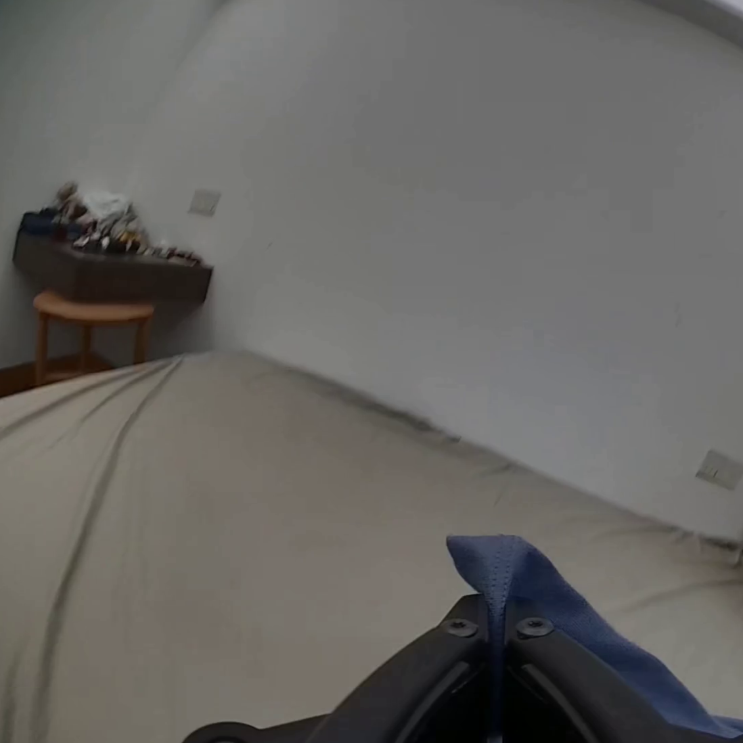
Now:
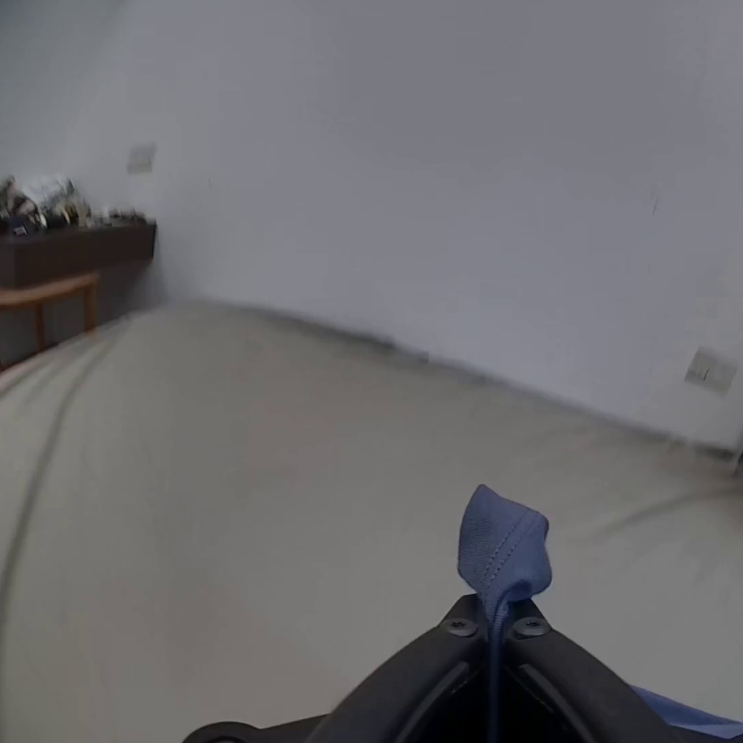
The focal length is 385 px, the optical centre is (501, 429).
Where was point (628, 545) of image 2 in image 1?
[633, 629]
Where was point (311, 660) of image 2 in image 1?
hidden
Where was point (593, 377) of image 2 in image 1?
[609, 469]
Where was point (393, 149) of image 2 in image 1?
[445, 239]
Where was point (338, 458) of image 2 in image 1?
[382, 532]
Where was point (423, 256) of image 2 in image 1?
[464, 344]
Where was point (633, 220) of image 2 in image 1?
[658, 326]
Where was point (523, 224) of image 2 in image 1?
[558, 324]
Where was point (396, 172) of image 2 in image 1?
[447, 262]
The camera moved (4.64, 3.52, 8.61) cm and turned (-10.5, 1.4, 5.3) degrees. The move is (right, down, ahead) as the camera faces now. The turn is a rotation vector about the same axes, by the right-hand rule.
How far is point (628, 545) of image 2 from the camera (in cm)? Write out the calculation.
In image 1: (633, 629)
Lens distortion: too large to triangulate
Depth ≈ 61.9 cm
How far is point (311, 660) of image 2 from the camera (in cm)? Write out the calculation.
In image 1: hidden, so can't triangulate
Depth ≈ 29.3 cm
